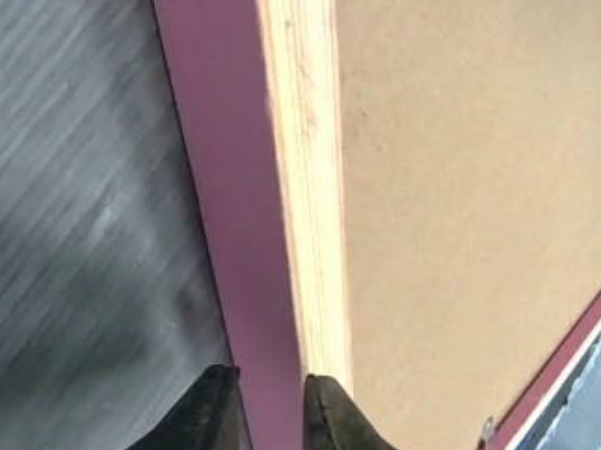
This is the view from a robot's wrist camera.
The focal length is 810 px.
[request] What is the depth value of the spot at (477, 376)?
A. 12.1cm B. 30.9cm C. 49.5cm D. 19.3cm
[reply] B
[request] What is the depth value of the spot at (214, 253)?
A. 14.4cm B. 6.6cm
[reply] A
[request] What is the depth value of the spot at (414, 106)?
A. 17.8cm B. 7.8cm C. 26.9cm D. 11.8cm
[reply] A
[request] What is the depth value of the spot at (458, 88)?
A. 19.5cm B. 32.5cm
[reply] A
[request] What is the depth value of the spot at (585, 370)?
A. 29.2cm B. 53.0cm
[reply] B
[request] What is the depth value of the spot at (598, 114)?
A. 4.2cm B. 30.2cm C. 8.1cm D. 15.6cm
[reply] B
